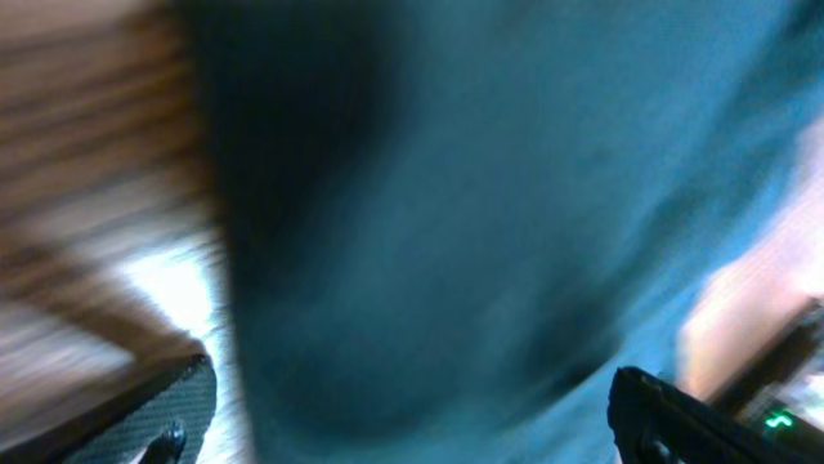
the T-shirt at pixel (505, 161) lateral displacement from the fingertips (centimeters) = right 2.6
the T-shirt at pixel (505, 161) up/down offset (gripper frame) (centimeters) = up 3.9
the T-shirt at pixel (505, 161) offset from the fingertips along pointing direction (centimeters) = 4.2
